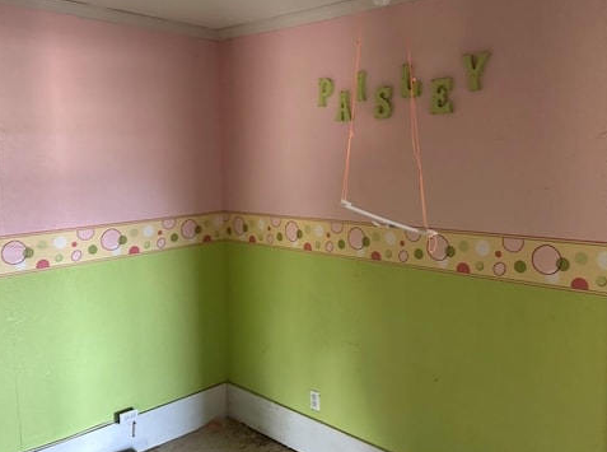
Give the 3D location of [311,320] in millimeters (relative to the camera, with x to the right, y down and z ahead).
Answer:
(40, 482, 2857)

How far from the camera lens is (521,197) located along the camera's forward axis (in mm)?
2031

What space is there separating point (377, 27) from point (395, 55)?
0.54ft

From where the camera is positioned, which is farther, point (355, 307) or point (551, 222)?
point (355, 307)

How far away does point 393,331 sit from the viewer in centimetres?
249

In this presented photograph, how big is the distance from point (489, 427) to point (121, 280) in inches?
74.0

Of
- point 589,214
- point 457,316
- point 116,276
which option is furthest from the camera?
point 116,276

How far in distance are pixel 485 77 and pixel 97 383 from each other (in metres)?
2.32

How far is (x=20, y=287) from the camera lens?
8.40ft

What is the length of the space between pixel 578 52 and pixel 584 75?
8 cm

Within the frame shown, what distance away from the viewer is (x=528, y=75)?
197 cm

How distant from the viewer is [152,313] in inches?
119

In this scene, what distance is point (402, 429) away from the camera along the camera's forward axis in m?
2.51

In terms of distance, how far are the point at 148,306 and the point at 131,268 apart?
0.23 m

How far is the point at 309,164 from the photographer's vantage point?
9.12 feet

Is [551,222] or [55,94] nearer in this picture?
[551,222]

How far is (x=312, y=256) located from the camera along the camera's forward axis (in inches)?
111

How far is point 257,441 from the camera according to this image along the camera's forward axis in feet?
10.2

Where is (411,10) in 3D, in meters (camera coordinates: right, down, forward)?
(0.45, -0.89, 2.29)

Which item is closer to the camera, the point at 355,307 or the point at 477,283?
the point at 477,283

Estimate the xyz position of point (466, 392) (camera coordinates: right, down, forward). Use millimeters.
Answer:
(666, 681, 2264)

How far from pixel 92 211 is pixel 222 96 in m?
0.99

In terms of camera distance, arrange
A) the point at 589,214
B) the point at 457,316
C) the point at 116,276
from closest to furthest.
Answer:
the point at 589,214 → the point at 457,316 → the point at 116,276
